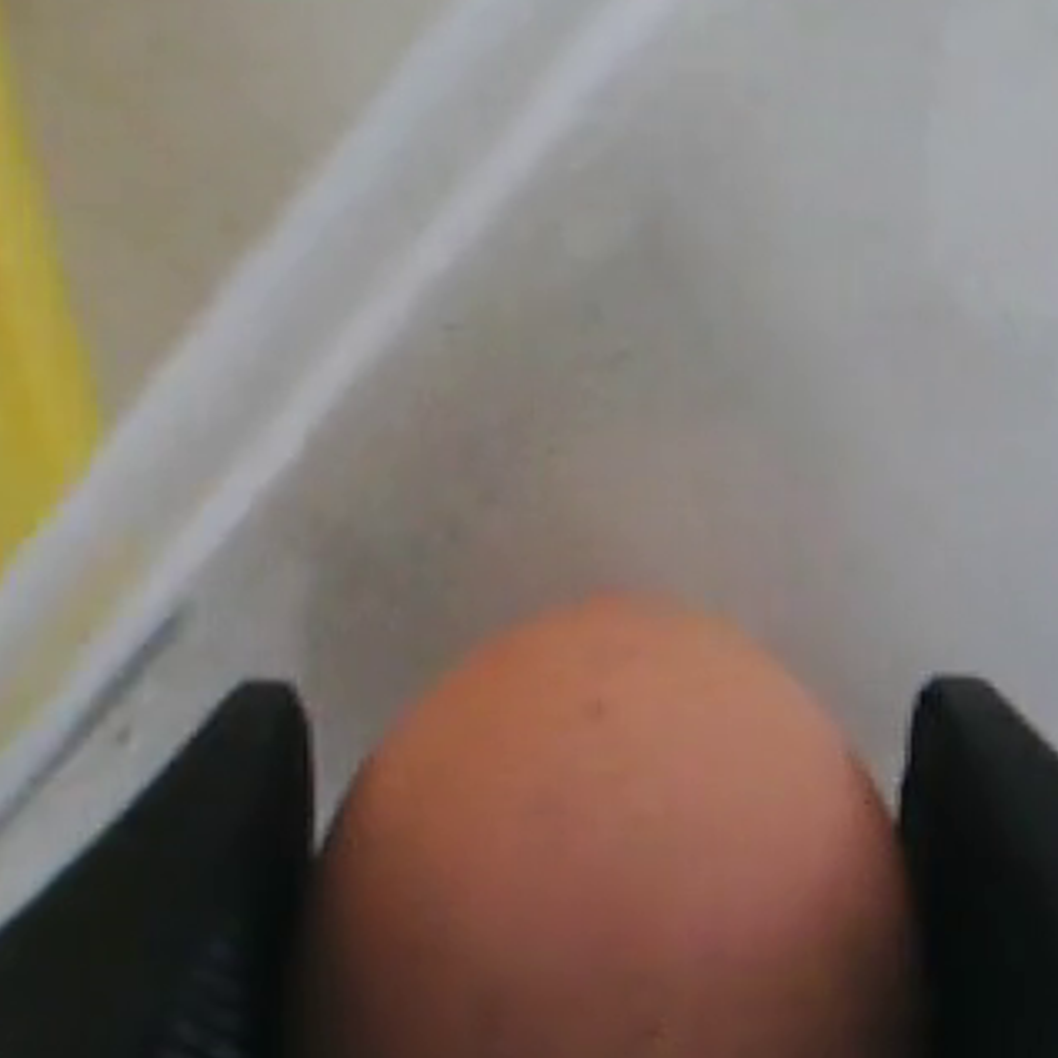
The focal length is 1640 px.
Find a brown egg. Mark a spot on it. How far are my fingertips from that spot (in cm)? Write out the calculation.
Where the fingertips would meet: at (612, 797), depth ~ 12.0 cm
Brown egg: at (612, 962), depth ~ 9.2 cm
Ahead = object depth - fingertip depth = 9.2 - 12.0 = -2.8 cm
Right of the fingertips ~ 0.0 cm
Down from the fingertips ~ 0.2 cm
Total distance = sqrt(ahead**2 + right**2 + down**2) = sqrt((-2.8)**2 + 0.0**2 + 0.2**2) = 2.8 cm
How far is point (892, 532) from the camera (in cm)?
13.0
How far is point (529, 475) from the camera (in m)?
0.131
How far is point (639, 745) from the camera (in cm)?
9.9
